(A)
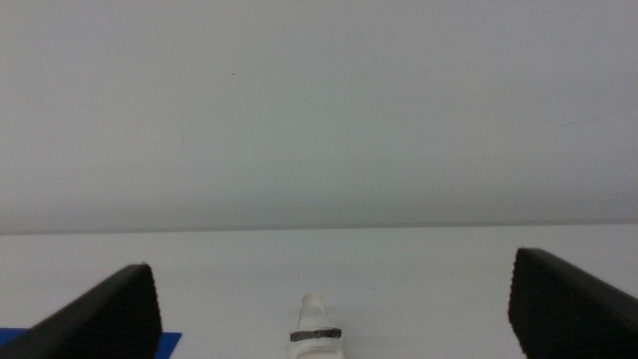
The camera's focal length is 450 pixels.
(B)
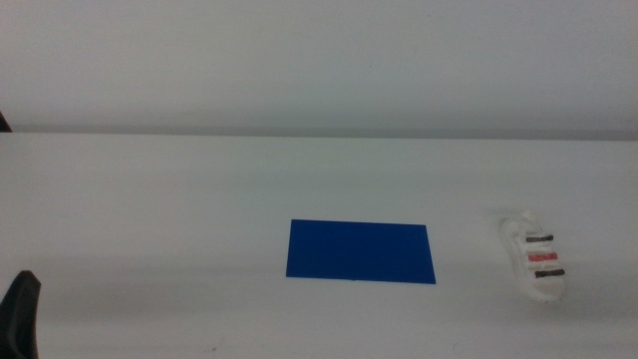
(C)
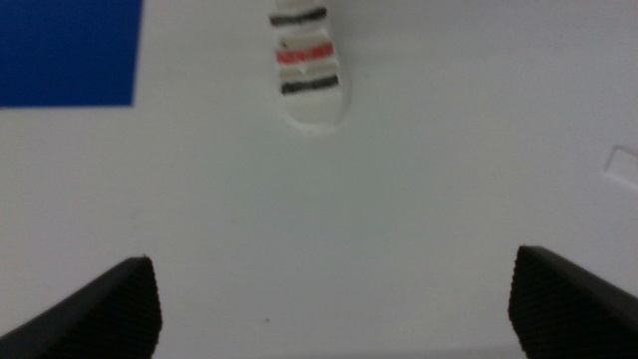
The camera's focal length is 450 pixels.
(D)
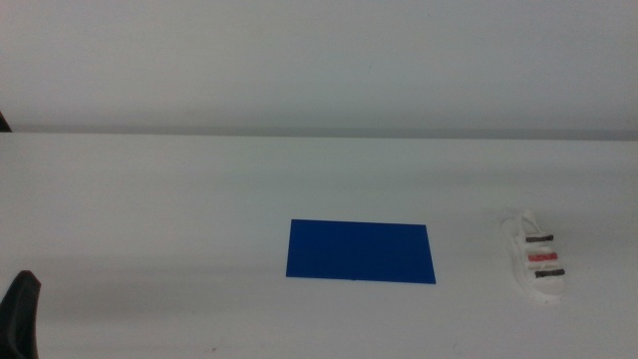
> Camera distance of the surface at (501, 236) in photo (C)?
32.0 centimetres
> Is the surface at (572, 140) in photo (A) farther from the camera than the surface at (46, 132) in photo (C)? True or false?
true
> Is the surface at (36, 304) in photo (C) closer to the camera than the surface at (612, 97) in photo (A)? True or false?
true
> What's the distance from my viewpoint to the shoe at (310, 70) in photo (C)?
30.7 centimetres
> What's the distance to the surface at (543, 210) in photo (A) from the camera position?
66.1 centimetres
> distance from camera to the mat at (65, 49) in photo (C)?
35.9 centimetres
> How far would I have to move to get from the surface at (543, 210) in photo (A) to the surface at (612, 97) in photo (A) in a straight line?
17.8 centimetres
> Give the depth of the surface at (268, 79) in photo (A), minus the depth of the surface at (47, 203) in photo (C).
26.6 centimetres
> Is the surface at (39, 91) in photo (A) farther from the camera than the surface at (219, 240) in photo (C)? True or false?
true
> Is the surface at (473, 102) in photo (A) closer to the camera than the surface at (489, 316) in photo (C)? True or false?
false
